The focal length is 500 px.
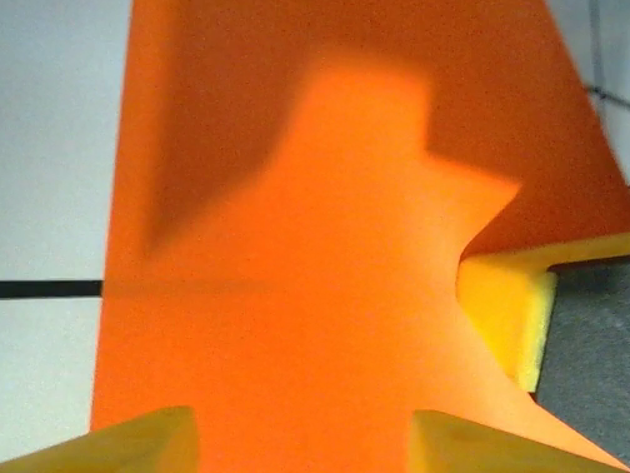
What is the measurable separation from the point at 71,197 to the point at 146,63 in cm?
3.9

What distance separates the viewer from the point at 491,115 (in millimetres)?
209

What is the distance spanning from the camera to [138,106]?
121mm

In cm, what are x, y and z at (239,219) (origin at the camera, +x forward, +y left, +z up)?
(13.4, 2.1, 0.5)

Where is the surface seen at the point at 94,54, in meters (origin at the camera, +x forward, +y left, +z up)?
(0.116, 0.052, 0.043)

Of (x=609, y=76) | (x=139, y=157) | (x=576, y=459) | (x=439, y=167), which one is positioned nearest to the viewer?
(x=576, y=459)

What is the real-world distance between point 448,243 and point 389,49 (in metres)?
0.072

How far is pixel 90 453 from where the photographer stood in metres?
0.070

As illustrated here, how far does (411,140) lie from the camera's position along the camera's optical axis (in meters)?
0.179

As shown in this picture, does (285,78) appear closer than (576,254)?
No

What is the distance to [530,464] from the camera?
0.235 feet

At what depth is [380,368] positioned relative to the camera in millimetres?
156

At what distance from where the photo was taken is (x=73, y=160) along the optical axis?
0.362 feet

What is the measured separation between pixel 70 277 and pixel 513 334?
107 mm

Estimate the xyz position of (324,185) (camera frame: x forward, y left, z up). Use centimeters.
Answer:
(15.2, -0.3, 1.5)

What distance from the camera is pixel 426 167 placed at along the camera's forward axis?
18.2 cm

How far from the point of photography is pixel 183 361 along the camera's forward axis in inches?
4.69

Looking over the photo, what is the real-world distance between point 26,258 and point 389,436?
0.377 ft

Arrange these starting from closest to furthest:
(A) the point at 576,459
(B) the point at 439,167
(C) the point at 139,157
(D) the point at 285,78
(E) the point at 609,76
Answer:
(A) the point at 576,459, (C) the point at 139,157, (D) the point at 285,78, (B) the point at 439,167, (E) the point at 609,76

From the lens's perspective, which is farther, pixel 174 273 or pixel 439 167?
pixel 439 167

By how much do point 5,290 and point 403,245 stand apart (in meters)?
0.118

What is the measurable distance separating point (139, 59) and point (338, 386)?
10.4cm

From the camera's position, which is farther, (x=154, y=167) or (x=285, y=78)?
(x=285, y=78)
